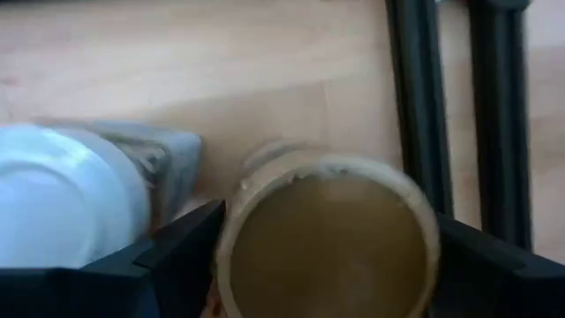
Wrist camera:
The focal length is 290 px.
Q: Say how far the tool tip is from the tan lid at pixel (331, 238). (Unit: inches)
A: 1.3
